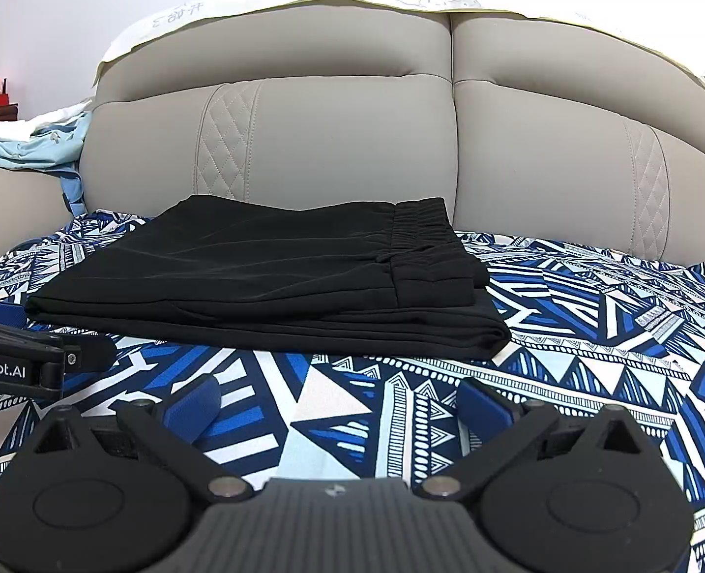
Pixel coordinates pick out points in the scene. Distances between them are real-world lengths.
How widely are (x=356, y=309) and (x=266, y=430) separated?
3.06 inches

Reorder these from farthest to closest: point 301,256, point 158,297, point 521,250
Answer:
point 521,250 → point 301,256 → point 158,297

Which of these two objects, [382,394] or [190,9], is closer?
[382,394]

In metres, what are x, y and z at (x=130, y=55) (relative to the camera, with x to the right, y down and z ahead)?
(-0.413, -0.442, 0.499)

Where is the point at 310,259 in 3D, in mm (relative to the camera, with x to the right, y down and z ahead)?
(-25, -17, 225)

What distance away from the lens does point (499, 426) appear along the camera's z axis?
9.2 centimetres

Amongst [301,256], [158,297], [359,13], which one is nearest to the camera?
[158,297]

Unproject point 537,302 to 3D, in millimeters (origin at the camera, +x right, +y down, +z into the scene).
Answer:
(132, 11, 240)

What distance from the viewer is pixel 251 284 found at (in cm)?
19.2

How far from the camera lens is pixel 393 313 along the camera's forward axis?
0.599 ft

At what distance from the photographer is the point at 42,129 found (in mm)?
526

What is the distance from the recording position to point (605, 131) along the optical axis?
0.432m

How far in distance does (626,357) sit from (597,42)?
579 mm

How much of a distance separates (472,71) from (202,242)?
475mm

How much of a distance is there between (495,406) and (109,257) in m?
0.264

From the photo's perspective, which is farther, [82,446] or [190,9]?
[190,9]

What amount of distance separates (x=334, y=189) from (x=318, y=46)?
0.783 ft

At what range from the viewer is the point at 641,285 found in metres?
0.284

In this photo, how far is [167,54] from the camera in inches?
19.28

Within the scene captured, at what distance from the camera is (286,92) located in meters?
0.472

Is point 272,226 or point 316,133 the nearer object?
point 272,226

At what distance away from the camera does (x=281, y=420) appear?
0.457ft

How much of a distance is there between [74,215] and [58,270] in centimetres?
30.8
